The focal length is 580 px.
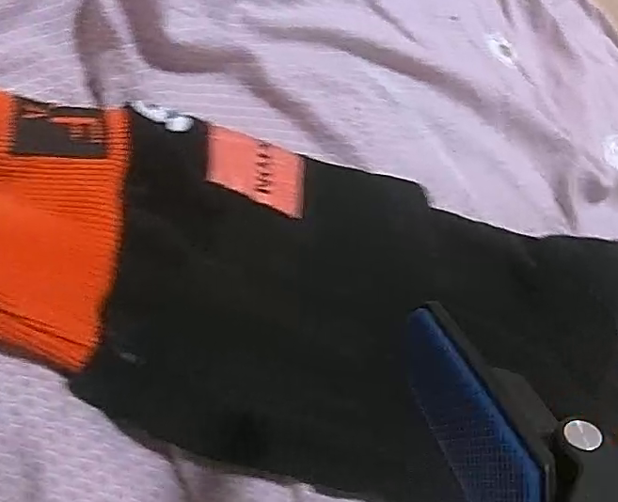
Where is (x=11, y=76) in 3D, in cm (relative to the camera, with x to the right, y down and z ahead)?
(-10.0, -5.8, 17.1)

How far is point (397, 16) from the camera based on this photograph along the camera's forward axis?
33.1 cm

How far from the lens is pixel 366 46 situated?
0.294 m

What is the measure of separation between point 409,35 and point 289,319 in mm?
218

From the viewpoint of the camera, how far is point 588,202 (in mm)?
366

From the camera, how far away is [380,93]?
0.960 ft

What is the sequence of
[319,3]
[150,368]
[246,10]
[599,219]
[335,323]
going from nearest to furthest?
[150,368] → [335,323] → [246,10] → [319,3] → [599,219]

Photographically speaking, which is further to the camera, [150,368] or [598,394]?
[598,394]

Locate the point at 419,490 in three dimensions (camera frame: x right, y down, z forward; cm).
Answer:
(4.5, 8.9, 20.3)

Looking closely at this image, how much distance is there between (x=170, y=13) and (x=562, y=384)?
251 mm

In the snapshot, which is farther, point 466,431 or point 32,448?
point 32,448

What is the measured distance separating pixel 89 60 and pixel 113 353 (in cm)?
11.1

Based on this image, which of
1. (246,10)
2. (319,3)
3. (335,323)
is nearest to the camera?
(335,323)

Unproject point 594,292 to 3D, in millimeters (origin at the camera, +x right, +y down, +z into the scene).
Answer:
(156, 28, 288)

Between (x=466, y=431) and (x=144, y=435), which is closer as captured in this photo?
(x=466, y=431)

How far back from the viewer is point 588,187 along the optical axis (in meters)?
0.359

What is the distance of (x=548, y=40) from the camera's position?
1.523 ft

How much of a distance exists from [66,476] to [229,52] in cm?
17.7

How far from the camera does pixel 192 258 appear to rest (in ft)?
0.596

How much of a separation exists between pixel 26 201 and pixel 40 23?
7.5cm

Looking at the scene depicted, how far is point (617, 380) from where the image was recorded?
11.63 inches

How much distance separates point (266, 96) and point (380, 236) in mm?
77

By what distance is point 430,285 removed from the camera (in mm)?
245
